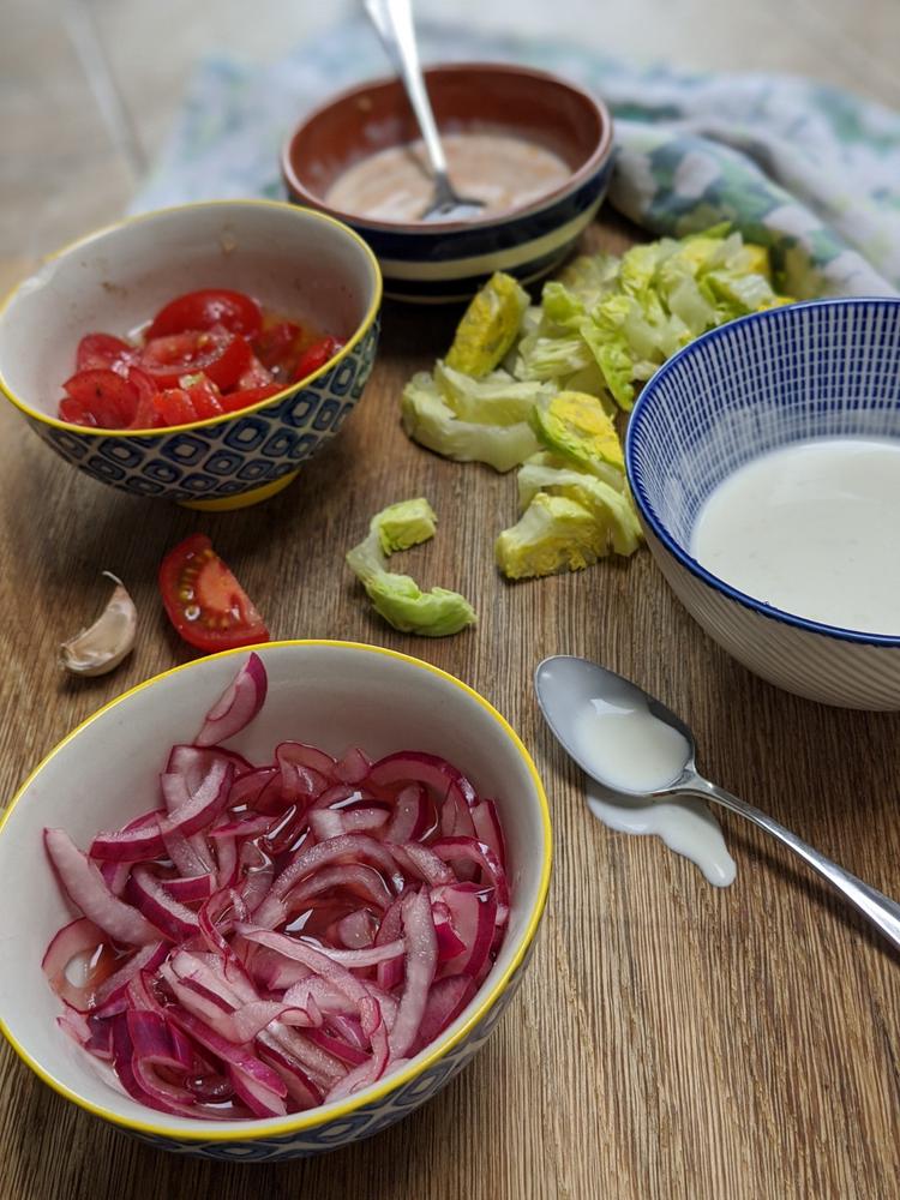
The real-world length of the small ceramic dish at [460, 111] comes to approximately 0.111 metres.
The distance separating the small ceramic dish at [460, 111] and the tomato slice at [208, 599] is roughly 0.236 metres.
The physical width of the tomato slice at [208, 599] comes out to 0.021 metres.
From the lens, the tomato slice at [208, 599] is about 0.478 metres away.
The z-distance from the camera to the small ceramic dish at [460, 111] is 0.620 metres.
